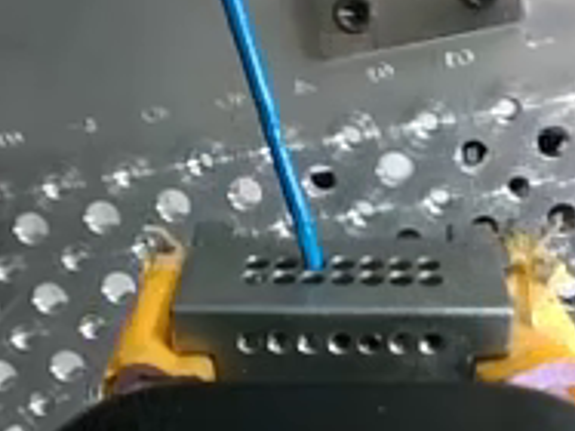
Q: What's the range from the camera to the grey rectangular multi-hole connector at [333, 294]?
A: approx. 4.7 inches
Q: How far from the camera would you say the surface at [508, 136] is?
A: approx. 9.2 inches
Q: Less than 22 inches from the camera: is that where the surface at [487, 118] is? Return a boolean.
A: true
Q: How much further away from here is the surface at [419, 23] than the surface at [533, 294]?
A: approx. 3.9 inches
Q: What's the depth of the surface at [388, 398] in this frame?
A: approx. 3.3 inches
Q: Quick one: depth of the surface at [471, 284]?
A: approx. 4.7 inches
